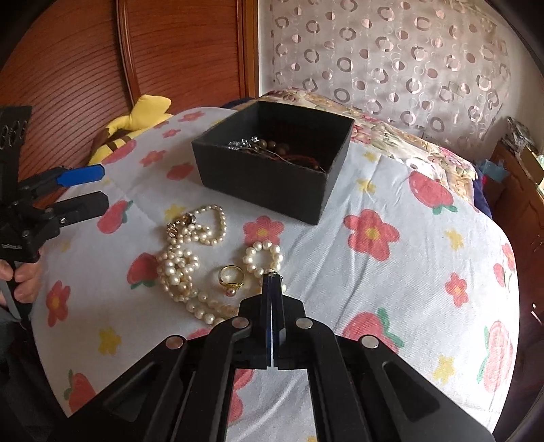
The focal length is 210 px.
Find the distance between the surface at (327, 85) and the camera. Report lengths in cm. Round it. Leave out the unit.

159

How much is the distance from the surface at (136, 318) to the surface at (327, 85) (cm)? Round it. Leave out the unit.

214

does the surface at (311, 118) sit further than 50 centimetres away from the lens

No.

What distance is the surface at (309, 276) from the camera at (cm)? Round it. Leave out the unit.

15

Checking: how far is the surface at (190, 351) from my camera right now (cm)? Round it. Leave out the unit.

7

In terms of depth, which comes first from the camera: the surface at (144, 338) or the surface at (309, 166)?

surface at (144, 338)

